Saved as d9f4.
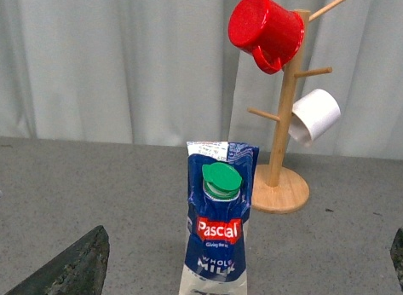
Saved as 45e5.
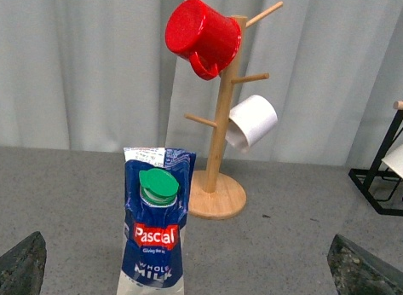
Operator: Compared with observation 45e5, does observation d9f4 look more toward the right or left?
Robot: left
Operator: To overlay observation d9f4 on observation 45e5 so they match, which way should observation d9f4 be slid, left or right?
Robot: left
